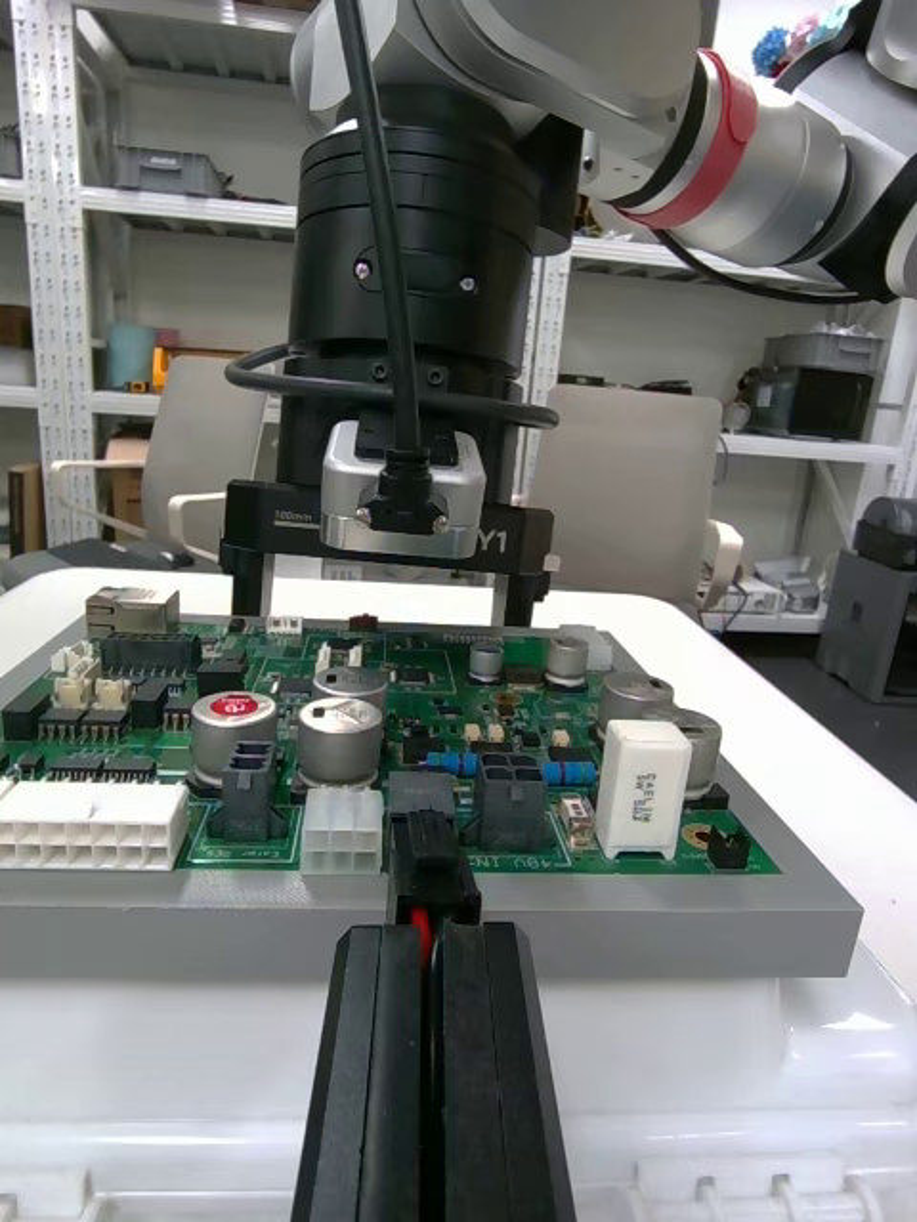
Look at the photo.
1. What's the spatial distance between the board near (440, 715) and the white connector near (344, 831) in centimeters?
~7.4 centimeters
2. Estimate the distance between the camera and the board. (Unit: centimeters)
Looks like 20.6 centimeters.
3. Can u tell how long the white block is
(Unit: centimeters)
Estimated 2.6 centimeters.
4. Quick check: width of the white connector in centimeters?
Roughly 1.4 centimeters.
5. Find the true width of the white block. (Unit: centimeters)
Around 1.7 centimeters across.
